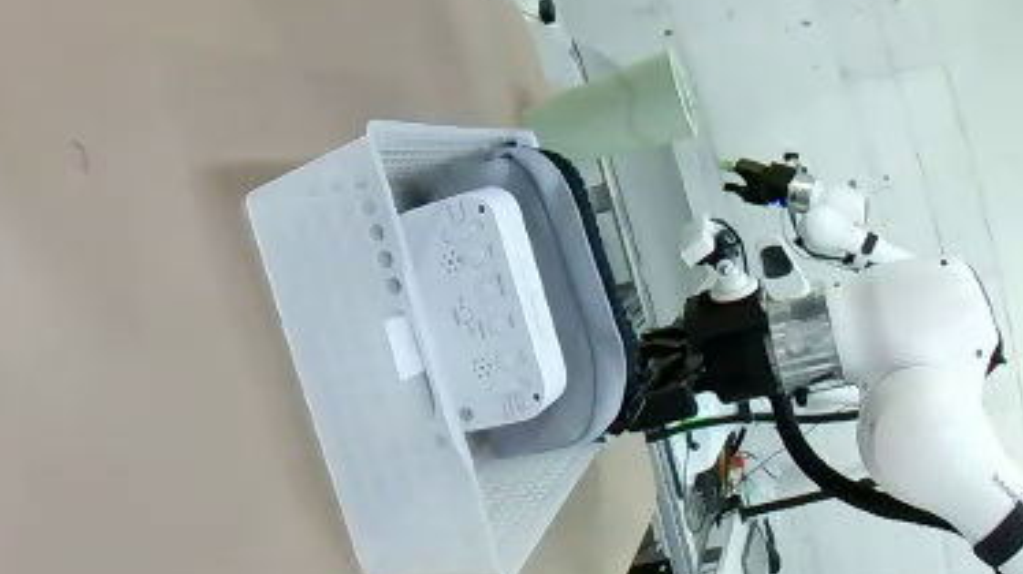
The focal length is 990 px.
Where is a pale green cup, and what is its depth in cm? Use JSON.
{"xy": [616, 113], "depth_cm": 87.7}
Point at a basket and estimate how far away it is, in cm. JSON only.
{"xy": [346, 321], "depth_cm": 44.0}
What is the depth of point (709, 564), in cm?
214.0
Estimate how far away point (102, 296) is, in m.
0.350
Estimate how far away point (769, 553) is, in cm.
241.7
